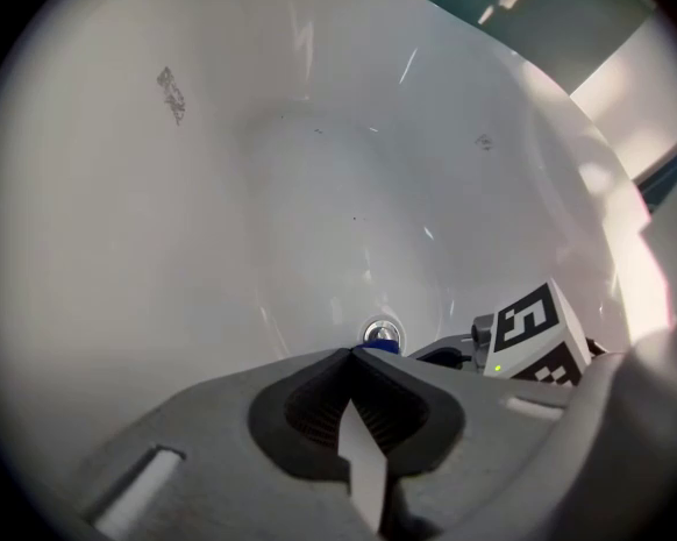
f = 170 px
Checking: how far is the drain at (380, 334) from my camera right now? -> 280 mm
what's the real distance the spot at (394, 108) to the drain at (380, 334) -> 589 mm
Estimate the camera's range to the spot at (363, 151). -> 412 mm
How far is the spot at (237, 207) from me, looking through this camera? -> 287 mm
How much farther off is the spot at (190, 257) than the spot at (450, 346)? -> 72 mm
